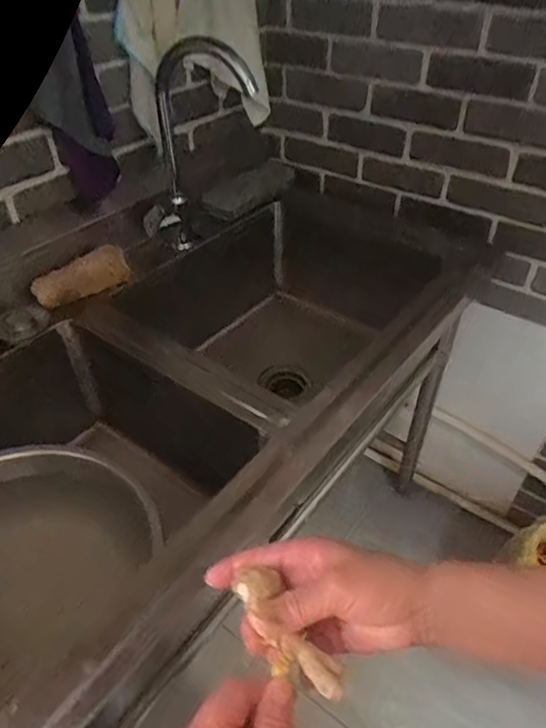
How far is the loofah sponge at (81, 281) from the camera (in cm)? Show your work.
Edges: (33, 296), (125, 258)
True size: about 17.1 cm
Apparent size = sqrt((125 - 33)^2 + (296 - 258)^2) = 100 px
Focal length: about 530 px
Depth = focal length * true size / apparent size = 530 * 17.1 / 100 = 90.6 cm
